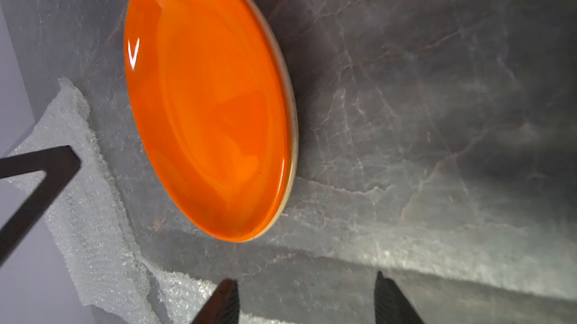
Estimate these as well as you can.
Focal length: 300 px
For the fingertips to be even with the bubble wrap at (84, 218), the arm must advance 25.8 cm.
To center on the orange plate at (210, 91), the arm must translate left.
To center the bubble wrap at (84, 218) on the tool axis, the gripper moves 30.3 cm to the left and 20.3 cm down.
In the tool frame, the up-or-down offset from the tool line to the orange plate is 2.8 cm up.
